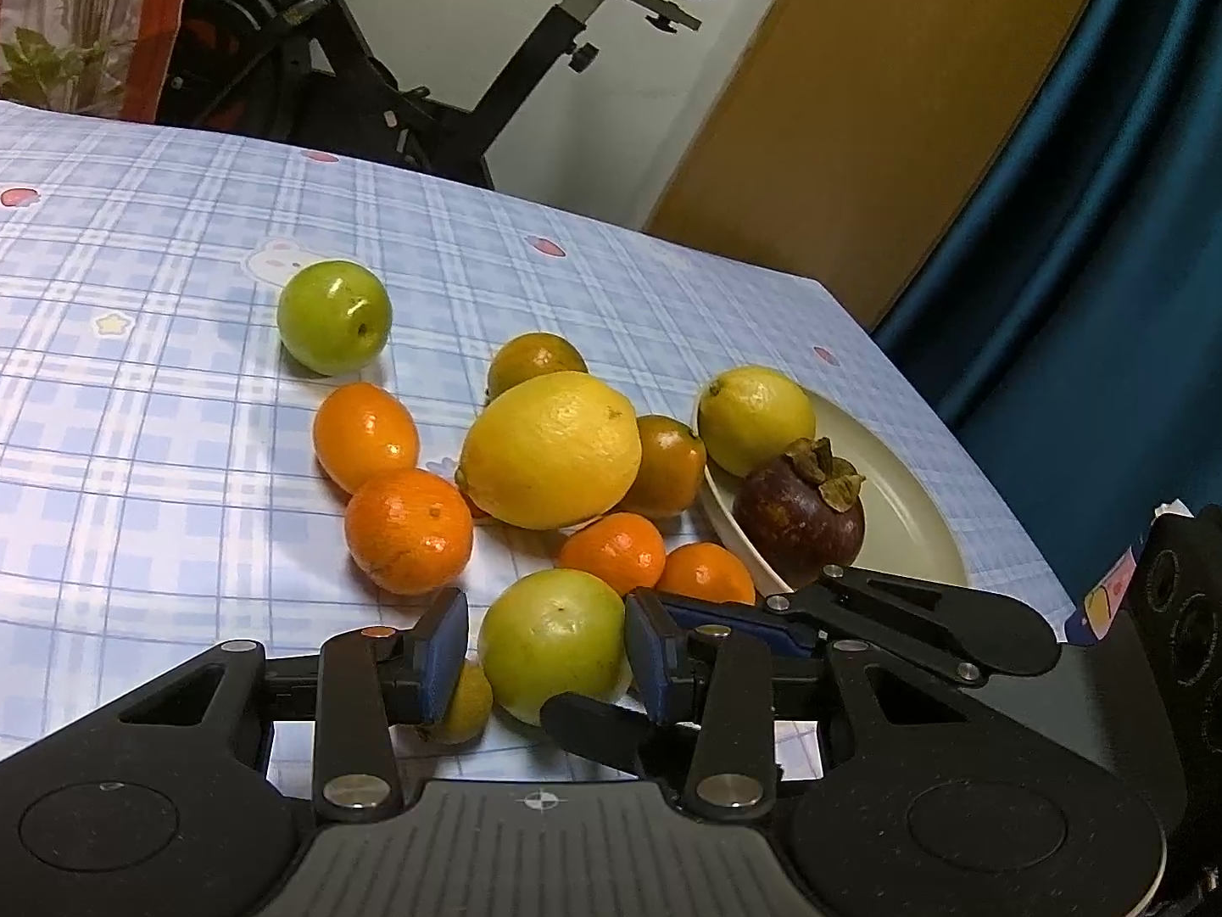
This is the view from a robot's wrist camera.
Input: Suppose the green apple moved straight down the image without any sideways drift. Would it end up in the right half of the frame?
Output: no
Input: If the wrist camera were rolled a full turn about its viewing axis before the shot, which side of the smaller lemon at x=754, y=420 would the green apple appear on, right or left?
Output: left
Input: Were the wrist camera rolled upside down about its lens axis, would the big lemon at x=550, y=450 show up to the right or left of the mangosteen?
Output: right
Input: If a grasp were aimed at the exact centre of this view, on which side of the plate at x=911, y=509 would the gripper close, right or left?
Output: left
